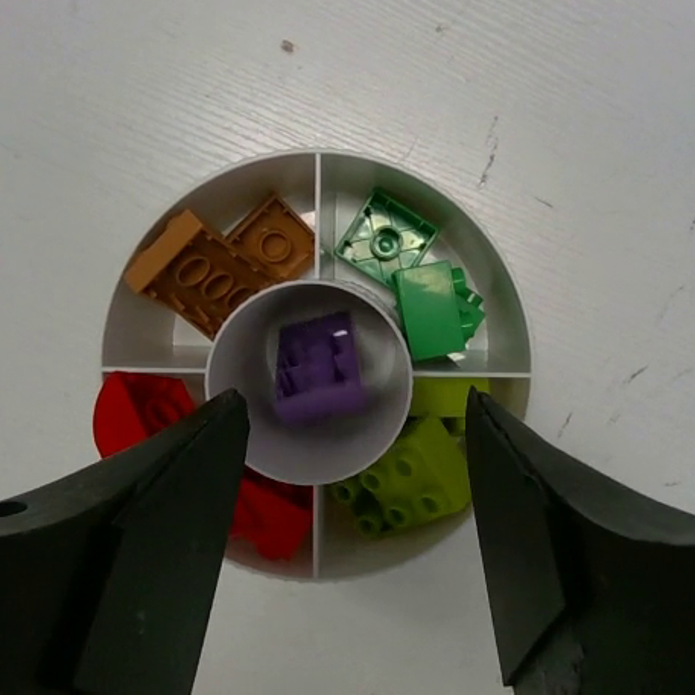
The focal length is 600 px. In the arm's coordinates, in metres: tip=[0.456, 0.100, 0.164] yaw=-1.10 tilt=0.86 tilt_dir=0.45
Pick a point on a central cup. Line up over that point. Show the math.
Central cup: pixel (321, 452)
Spot straight below the gripper: (359, 385)
Offset right in the image ≈ -0.012 m
Offset up in the image ≈ -0.022 m
Image right, in the arm's axes = (cos(yaw), sin(yaw)) = (cos(-1.10), sin(-1.10)) = (0.454, -0.891)
Image up, in the arm's axes = (-sin(yaw), cos(yaw)) = (0.891, 0.454)
Move = offset right · image right + offset up · image up = -0.012 · (0.454, -0.891) + (-0.022) · (0.891, 0.454) = (-0.025, 0.001) m
Target = tip + move = (0.456, 0.100) + (-0.025, 0.001) = (0.431, 0.101) m
Distance to move = √((-0.025)² + 0.001²) = 0.025 m
Lined up already (within 0.02 m)? 0.025 ≥ 0.02, so no
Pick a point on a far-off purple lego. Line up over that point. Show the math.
Far-off purple lego: pixel (317, 374)
Spot straight below the gripper: (359, 385)
Offset right in the image ≈ -0.014 m
Offset up in the image ≈ 0.003 m
Image right, in the arm's axes = (cos(yaw), sin(yaw)) = (cos(-1.10), sin(-1.10)) = (0.454, -0.891)
Image up, in the arm's axes = (-sin(yaw), cos(yaw)) = (0.891, 0.454)
Move = offset right · image right + offset up · image up = -0.014 · (0.454, -0.891) + 0.003 · (0.891, 0.454) = (-0.004, 0.014) m
Target = tip + move = (0.456, 0.100) + (-0.004, 0.014) = (0.452, 0.114) m
Distance to move = √((-0.004)² + 0.014²) = 0.015 m
Lined up already (within 0.02 m)? 0.015 < 0.02, so yes
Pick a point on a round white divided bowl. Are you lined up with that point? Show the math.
Round white divided bowl: pixel (324, 186)
Spot straight below the gripper: (359, 385)
Offset right in the image ≈ -0.012 m
Offset up in the image ≈ 0.068 m
Image right, in the arm's axes = (cos(yaw), sin(yaw)) = (cos(-1.10), sin(-1.10)) = (0.454, -0.891)
Image up, in the arm's axes = (-sin(yaw), cos(yaw)) = (0.891, 0.454)
Move = offset right · image right + offset up · image up = -0.012 · (0.454, -0.891) + 0.068 · (0.891, 0.454) = (0.055, 0.042) m
Target = tip + move = (0.456, 0.100) + (0.055, 0.042) = (0.511, 0.142) m
Distance to move = √(0.055² + 0.042²) = 0.069 m
Lined up (within 0.02 m)? 0.069 ≥ 0.02, so no
